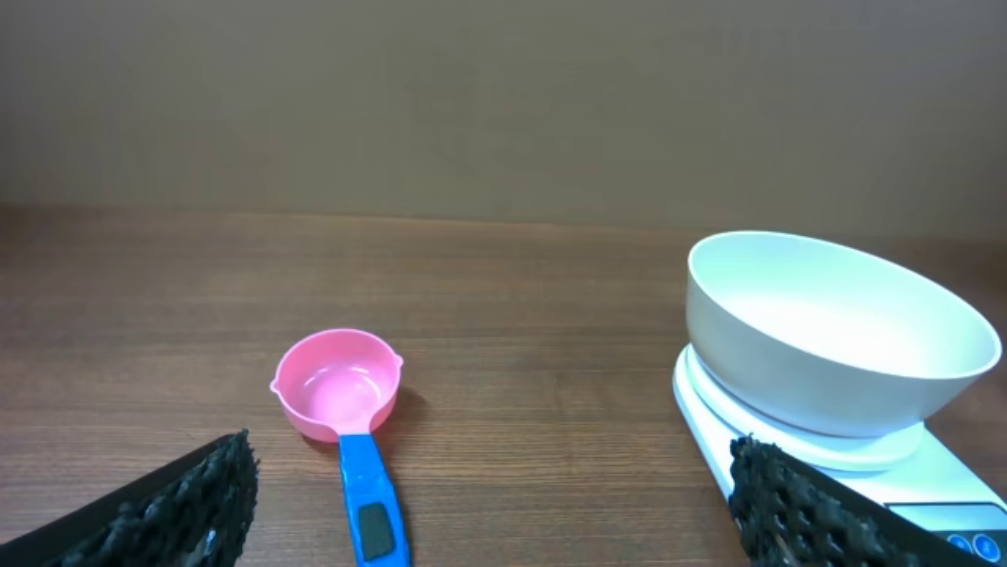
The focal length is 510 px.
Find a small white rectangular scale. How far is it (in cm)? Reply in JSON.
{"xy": [929, 489], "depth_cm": 28.5}
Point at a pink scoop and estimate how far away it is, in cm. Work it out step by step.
Location: (334, 385)
Edges: (317, 438), (353, 330)
Size in pixels = sqrt((353 - 317)^2 + (438 - 330)^2) = 114 px
Actual size ≈ 7.5 cm
Depth = focal length * actual size / size in pixels = 510 * 7.5 / 114 = 33.6 cm
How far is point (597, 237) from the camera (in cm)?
60.8
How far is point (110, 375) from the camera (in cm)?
35.0
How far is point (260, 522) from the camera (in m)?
0.265
